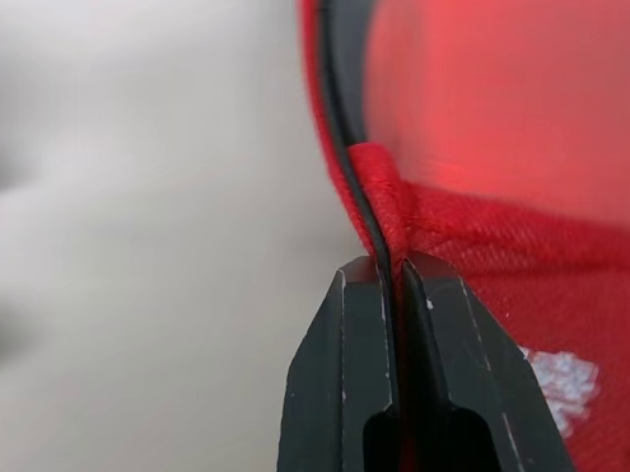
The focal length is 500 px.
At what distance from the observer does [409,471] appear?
0.071 m

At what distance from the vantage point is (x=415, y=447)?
72mm

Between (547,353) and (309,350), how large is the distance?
5.6 cm

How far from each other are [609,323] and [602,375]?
0.010 meters

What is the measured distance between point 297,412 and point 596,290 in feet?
0.235

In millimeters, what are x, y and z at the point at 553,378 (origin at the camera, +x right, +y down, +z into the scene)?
(47, 28, 98)

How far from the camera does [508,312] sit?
0.103 m

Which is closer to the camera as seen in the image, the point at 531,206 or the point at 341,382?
the point at 341,382

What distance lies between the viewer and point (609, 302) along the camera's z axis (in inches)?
3.92

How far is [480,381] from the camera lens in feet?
0.211

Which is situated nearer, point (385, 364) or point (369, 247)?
point (385, 364)

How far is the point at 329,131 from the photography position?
10.2 centimetres

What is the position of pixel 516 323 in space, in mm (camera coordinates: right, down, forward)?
(41, 18, 102)

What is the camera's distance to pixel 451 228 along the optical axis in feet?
0.348

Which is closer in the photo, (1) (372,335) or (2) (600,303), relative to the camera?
(1) (372,335)

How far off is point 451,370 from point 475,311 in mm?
12

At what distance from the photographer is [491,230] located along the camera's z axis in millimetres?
104
